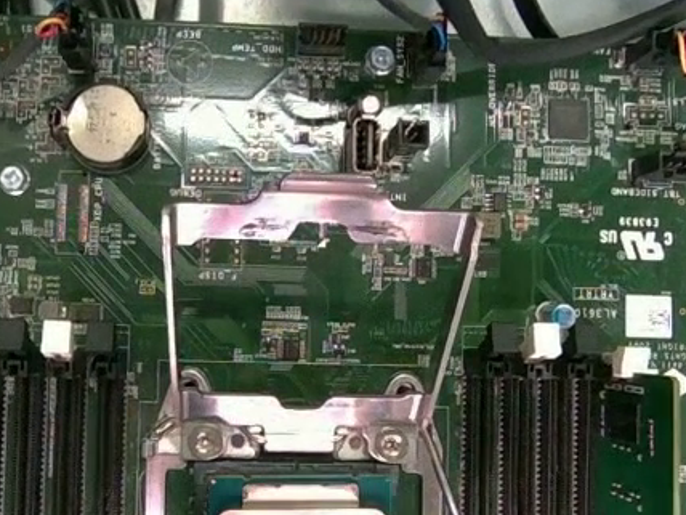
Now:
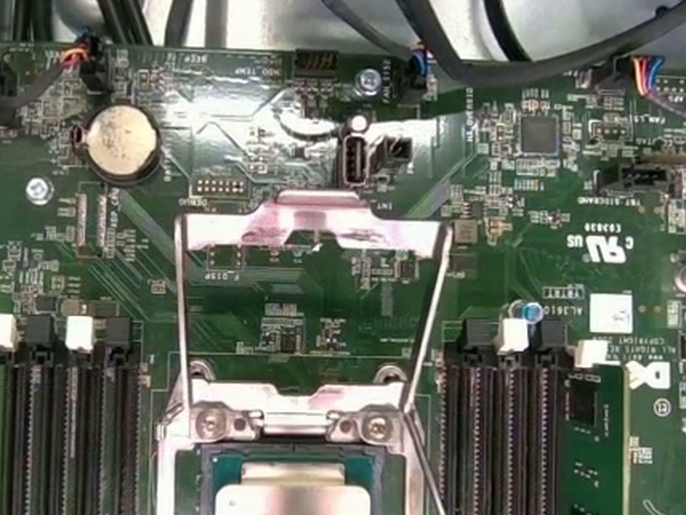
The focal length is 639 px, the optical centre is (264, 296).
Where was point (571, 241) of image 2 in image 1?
[604, 236]
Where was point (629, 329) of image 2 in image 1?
[668, 334]
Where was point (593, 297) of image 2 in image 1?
[629, 299]
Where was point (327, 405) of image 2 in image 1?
[336, 419]
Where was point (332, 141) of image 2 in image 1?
[340, 126]
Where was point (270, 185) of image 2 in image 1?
[271, 174]
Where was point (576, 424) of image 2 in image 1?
[613, 440]
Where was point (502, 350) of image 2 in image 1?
[532, 358]
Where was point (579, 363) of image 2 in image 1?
[618, 372]
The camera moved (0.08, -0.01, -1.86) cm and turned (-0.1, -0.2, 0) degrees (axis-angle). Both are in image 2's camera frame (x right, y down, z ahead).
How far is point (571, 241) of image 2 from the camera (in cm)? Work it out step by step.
Same point in image 1: (604, 236)
Lens distortion: small
With the camera's turn undone = (604, 236) rotated by (0.1, 0.2, 0) degrees = (607, 235)
Shift in x = 607 - 571 = 36 px
Pixels from centre = 607 - 264 = 343 px
Depth = (focal length * move right - pixels from centre * move ahead) / shift = (639 * 0.08 - 343 * (-1.86)) / 36 = (51.12 - (-637.98)) / 36 = 689.1 / 36 = 19.1 cm
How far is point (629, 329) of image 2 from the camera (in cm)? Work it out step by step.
Same point in image 1: (668, 334)
Lens distortion: small
With the camera's turn undone = (668, 334) rotated by (0.1, 0.2, 0) degrees = (671, 333)
Shift in x = 671 - 629 = 42 px
Pixels from centre = 671 - 264 = 407 px
Depth = (focal length * move right - pixels from centre * move ahead) / shift = (639 * 0.08 - 407 * (-1.86)) / 42 = (51.12 - (-757.02)) / 42 = 808.14 / 42 = 19.2 cm
